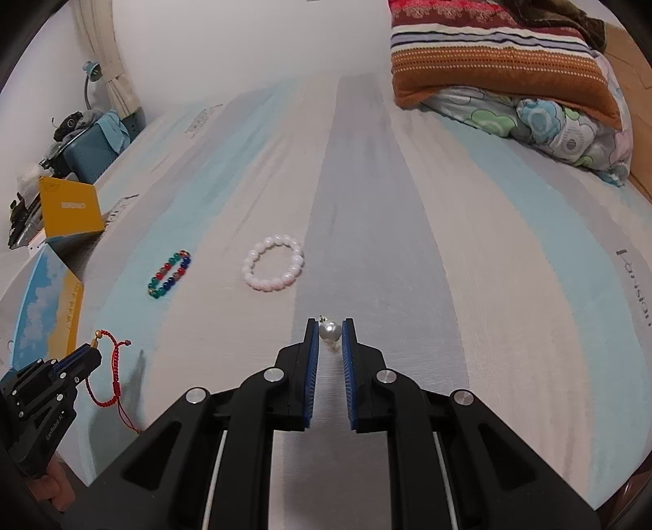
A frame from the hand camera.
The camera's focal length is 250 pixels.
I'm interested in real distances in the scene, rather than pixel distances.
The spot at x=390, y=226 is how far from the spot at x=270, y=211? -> 16.3 centimeters
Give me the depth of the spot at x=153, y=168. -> 57.7 centimeters
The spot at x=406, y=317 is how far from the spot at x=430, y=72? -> 62.6 centimeters
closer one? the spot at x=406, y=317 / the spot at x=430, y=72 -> the spot at x=406, y=317
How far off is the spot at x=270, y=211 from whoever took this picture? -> 33.3 centimeters
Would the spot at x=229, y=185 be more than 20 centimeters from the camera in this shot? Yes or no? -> yes
